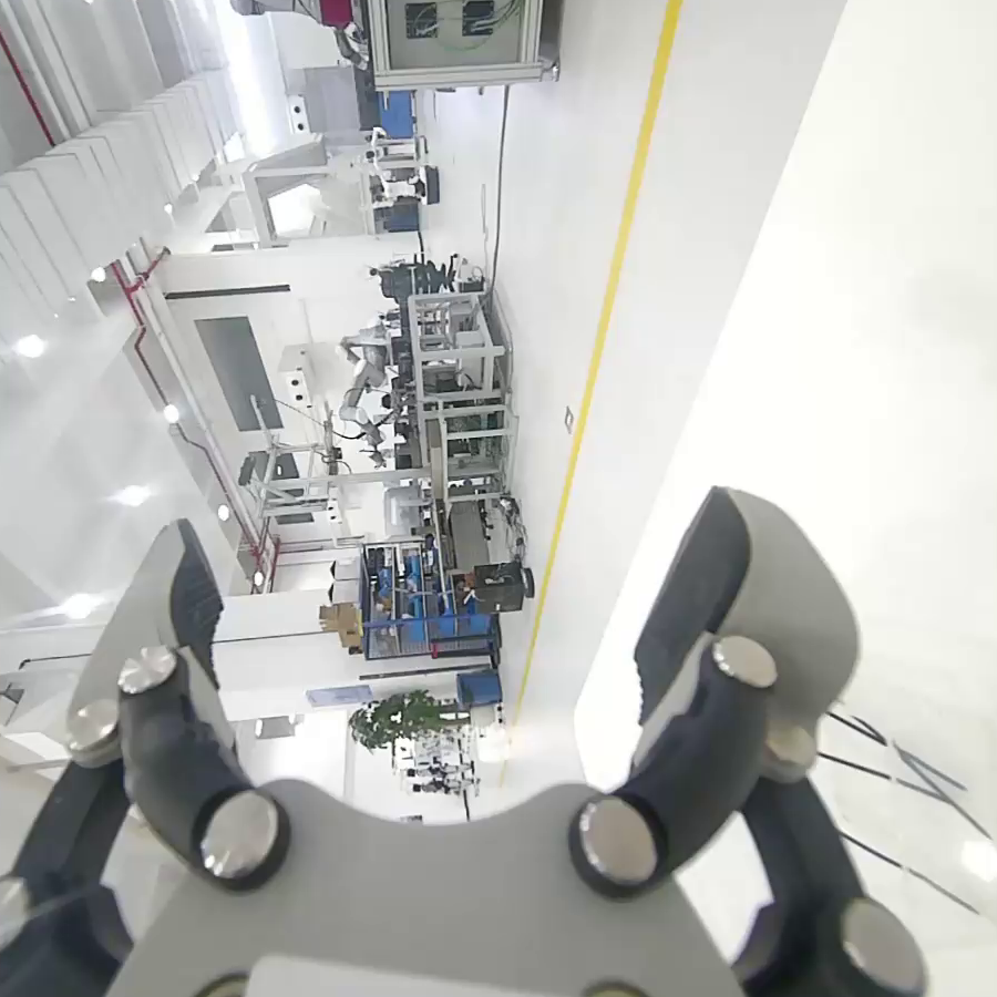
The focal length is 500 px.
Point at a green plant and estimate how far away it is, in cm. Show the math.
Position in the image: (408, 713)
Edges: (353, 733), (442, 703)
Apparent size = √((442 − 353)² + (733 − 703)²) = 94 px
Physical size ≈ 108.8 cm
Depth = focal length × physical size / apparent size = 500 × 108.8 / 94 = 578.7 cm
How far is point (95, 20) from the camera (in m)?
5.633
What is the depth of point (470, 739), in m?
6.014
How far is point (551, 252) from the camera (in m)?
2.938
